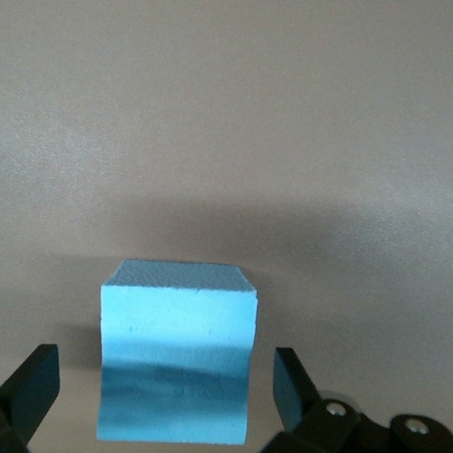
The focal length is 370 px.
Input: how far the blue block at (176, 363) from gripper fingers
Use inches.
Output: 1.4
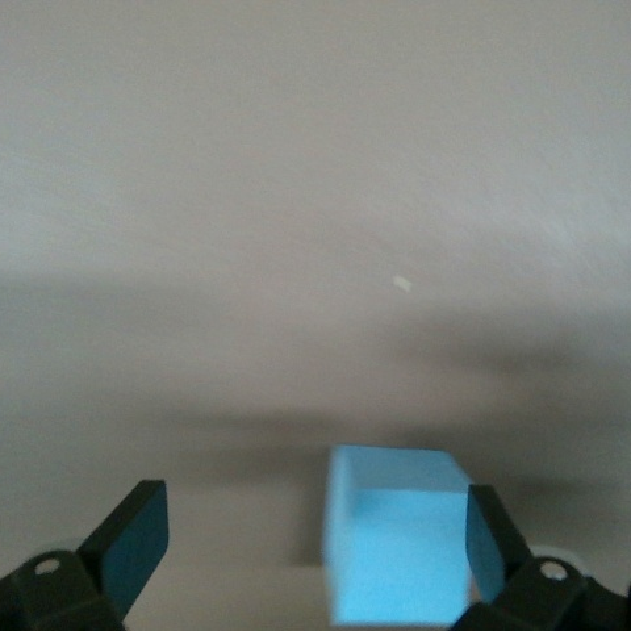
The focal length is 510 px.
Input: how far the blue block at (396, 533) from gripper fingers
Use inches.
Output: 2.4
